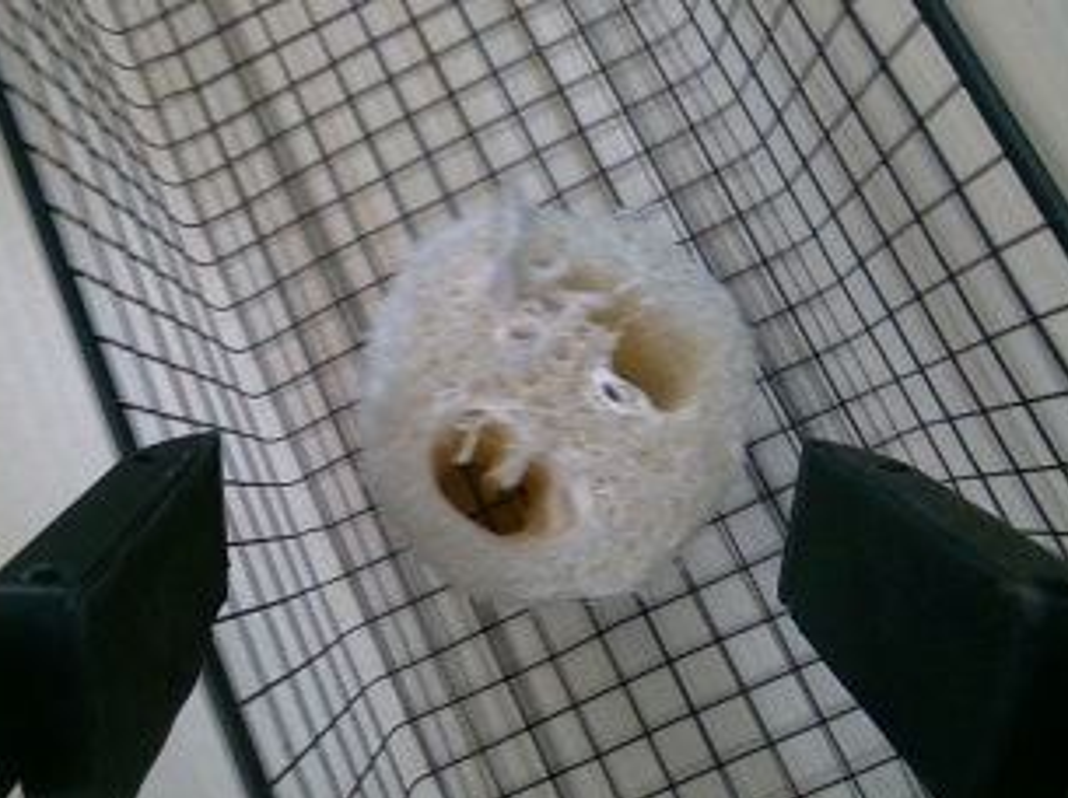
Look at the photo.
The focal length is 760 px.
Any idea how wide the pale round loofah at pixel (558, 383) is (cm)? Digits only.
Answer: 5.8
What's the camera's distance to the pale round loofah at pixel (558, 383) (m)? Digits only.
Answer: 0.113
